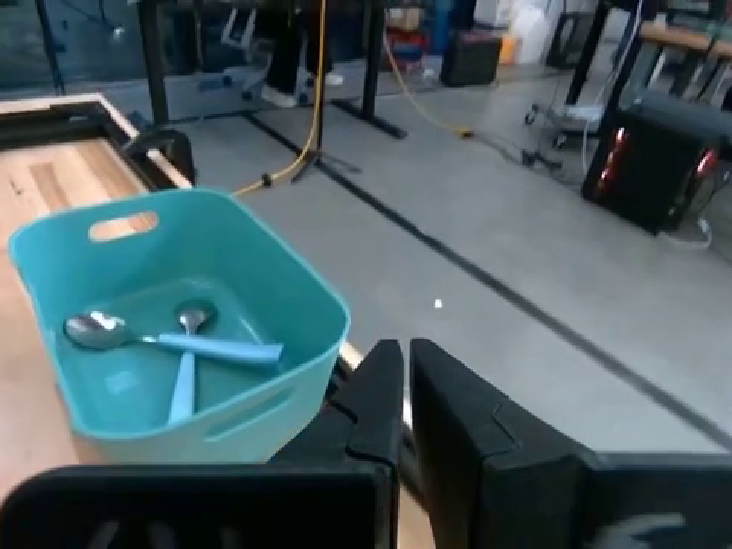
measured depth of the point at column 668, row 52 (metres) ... 2.79
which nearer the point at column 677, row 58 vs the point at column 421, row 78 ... point at column 677, row 58
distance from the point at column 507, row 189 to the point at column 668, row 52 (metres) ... 1.23
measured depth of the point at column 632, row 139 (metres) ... 2.46
